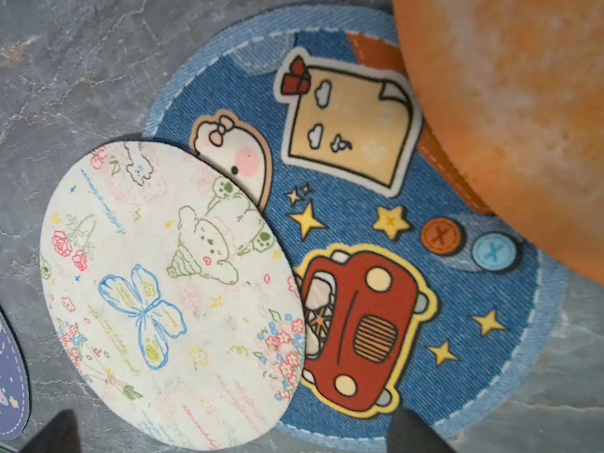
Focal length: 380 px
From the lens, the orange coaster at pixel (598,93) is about 5 in away.
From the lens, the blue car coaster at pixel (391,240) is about 6 in away.
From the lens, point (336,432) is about 7 in away.
